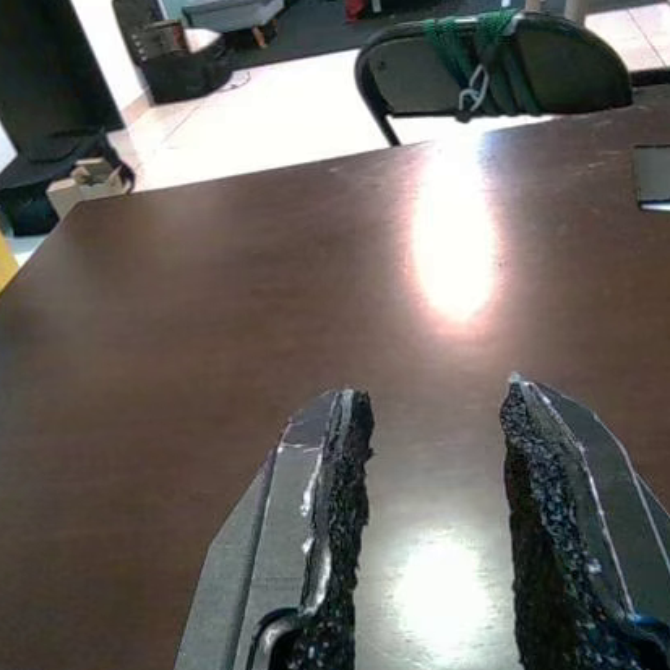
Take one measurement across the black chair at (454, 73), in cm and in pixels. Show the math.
Actual size ≈ 35.3 cm
Endpoints: (357, 89), (612, 49)
Size in the image = sqrt((612 - 357)^2 + (89 - 49)^2) = 258 px
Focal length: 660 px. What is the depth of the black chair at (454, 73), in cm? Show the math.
Distance = focal length * actual size / size in the image = 660 * 35.3 / 258 = 90.3 cm
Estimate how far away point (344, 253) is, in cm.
48.7
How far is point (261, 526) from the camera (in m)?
0.077
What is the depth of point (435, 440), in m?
0.327
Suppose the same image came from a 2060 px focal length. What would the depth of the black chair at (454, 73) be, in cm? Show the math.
Distance = focal length * actual size / size in the image = 2060 * 35.3 / 258 = 281.9 cm
